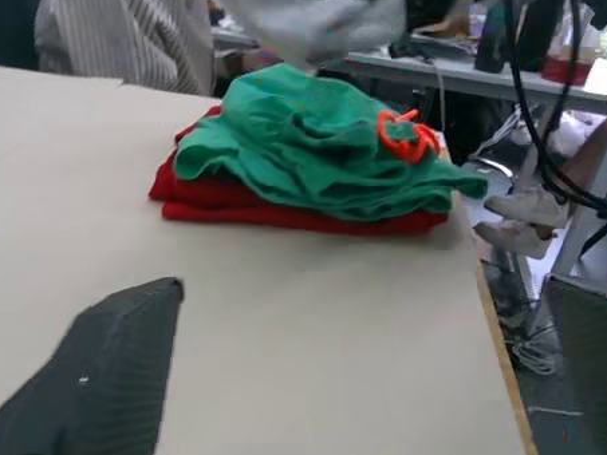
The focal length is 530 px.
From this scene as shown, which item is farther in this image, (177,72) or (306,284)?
(177,72)

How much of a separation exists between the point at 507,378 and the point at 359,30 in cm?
25.5

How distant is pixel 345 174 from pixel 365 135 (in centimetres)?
3.0

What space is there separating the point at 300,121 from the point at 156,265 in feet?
0.476

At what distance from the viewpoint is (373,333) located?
0.296m

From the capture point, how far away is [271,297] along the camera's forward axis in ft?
1.037

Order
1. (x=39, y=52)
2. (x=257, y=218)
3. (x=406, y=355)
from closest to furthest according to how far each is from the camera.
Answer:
(x=406, y=355), (x=257, y=218), (x=39, y=52)

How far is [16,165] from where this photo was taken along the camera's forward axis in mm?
445

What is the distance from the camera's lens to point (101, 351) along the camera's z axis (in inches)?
2.56

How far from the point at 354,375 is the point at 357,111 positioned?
27.6 centimetres

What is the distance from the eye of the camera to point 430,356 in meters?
0.285

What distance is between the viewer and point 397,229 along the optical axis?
1.311ft

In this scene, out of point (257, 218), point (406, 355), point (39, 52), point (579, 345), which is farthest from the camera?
point (39, 52)

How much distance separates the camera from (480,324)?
31.8 cm

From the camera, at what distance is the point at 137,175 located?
0.453 meters

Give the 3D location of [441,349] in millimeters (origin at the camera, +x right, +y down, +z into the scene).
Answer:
(77, 68, 292)

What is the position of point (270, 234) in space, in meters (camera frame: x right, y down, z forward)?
(-0.024, 0.006, 0.386)

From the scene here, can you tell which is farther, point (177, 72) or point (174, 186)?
point (177, 72)

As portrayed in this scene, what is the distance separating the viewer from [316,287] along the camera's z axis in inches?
13.09

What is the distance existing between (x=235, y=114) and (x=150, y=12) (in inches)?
23.31

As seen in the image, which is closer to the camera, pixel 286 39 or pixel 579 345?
pixel 579 345

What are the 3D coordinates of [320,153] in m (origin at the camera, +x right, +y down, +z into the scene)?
(0.013, -0.054, 0.388)
